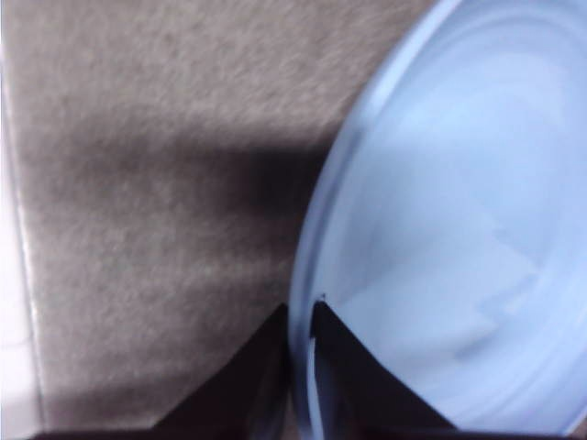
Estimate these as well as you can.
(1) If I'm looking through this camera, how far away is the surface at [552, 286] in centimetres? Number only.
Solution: 16.2
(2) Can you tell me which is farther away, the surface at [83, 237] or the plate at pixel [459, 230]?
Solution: plate at pixel [459, 230]
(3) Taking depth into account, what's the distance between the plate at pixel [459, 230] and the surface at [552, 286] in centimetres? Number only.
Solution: 5.2
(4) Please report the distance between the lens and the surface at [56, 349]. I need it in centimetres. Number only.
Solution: 11.3
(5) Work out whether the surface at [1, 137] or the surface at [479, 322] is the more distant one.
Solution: surface at [479, 322]
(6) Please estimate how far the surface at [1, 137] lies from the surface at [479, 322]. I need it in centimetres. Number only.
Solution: 15.9
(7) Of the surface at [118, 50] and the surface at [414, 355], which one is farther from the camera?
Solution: surface at [414, 355]
